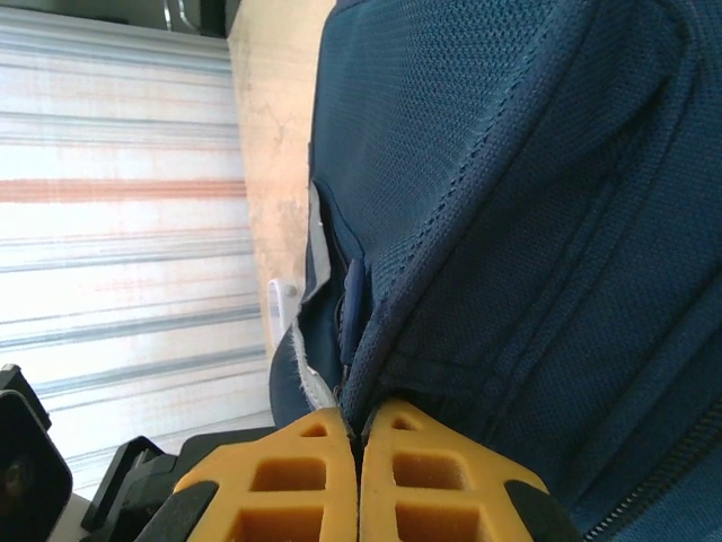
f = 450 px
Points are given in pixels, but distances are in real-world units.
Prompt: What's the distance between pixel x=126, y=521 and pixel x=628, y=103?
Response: 17.6 cm

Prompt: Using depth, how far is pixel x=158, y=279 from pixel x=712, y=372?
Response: 74.9 cm

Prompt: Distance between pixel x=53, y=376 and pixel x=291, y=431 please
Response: 72.6 cm

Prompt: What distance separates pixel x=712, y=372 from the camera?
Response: 9.0 cm

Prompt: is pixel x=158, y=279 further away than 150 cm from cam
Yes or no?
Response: no

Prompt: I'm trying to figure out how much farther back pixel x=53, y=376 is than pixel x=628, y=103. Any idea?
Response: 57.1 cm

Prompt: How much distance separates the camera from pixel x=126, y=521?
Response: 14.2 cm

